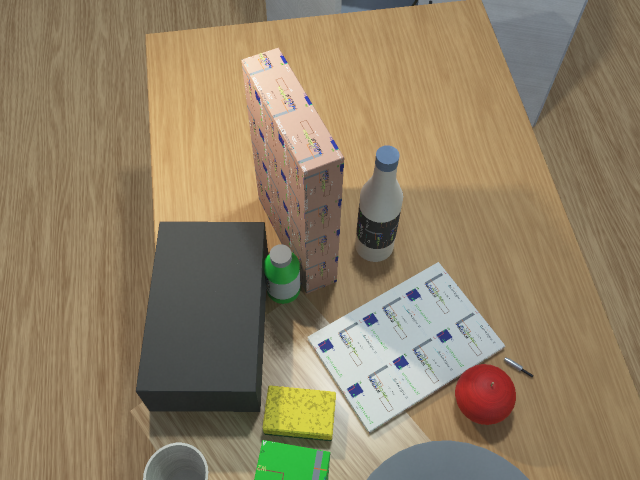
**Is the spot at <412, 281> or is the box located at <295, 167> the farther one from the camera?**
The spot at <412, 281> is the farther one.

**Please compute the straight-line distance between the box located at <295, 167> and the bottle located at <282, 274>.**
Just about 210 millimeters.

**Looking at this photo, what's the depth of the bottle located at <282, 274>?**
968 millimeters, roughly.

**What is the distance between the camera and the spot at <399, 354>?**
I'd estimate 988 millimeters.

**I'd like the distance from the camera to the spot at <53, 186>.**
About 1874 millimeters from the camera.

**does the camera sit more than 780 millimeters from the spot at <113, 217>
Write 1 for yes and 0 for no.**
1

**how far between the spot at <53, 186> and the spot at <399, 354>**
Just about 1250 millimeters.

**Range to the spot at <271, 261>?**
Depth: 960 millimeters.

